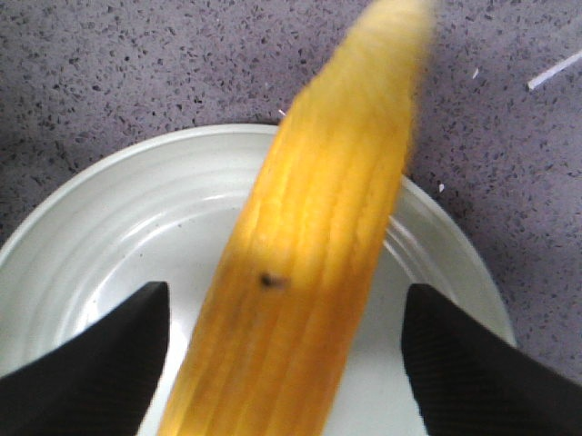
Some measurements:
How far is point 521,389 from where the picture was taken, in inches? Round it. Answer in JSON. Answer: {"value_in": 3}
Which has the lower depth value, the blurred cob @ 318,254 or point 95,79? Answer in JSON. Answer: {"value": "blurred cob @ 318,254"}
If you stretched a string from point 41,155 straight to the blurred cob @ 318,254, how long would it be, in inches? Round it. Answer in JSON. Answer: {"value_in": 5}
